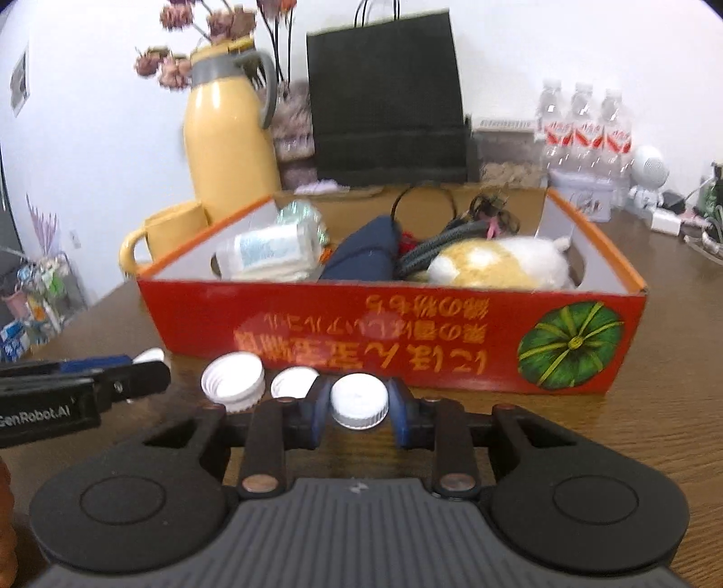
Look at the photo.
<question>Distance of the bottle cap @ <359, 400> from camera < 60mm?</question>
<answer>no</answer>
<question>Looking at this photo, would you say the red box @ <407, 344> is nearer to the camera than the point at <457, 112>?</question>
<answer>yes</answer>
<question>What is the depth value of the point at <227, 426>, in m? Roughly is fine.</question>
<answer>0.08m</answer>
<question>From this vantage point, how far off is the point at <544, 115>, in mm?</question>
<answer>445mm</answer>
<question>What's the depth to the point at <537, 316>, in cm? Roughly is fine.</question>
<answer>14cm</answer>
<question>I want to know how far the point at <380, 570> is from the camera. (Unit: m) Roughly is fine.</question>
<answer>0.04m</answer>
